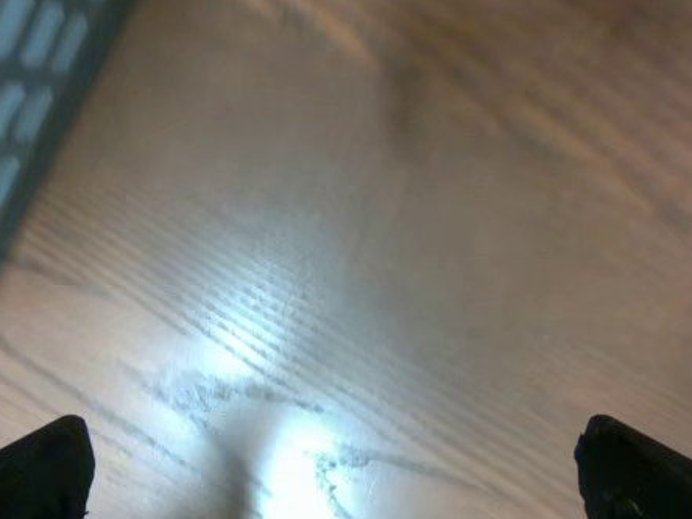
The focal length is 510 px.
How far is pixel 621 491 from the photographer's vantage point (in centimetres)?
7.9

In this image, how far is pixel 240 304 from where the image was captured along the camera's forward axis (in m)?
0.29

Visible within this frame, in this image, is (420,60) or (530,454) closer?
(420,60)

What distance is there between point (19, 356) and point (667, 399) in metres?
0.38

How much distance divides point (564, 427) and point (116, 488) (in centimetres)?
27.8

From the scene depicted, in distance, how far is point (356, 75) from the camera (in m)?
0.27

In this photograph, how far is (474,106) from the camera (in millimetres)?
266

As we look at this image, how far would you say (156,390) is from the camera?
0.30m

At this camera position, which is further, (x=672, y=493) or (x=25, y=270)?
(x=25, y=270)

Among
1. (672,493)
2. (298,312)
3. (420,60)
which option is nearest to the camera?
(672,493)

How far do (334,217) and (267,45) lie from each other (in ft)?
0.32

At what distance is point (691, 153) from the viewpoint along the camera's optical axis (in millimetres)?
264

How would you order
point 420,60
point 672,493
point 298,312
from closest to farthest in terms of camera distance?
point 672,493, point 420,60, point 298,312

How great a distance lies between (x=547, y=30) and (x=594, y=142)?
2.42 inches

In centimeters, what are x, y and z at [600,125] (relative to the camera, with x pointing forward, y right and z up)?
(26.4, 13.0, 6.9)

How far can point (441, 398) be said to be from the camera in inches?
11.50

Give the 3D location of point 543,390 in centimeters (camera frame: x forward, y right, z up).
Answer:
(28.8, 11.1, -7.4)

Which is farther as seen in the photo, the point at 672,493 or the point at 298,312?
the point at 298,312

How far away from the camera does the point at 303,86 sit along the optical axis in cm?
26.9

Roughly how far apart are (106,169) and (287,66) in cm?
11.7

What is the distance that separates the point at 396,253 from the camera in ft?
0.92

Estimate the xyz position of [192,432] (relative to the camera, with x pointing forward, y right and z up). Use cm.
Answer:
(30.5, -9.4, -10.6)
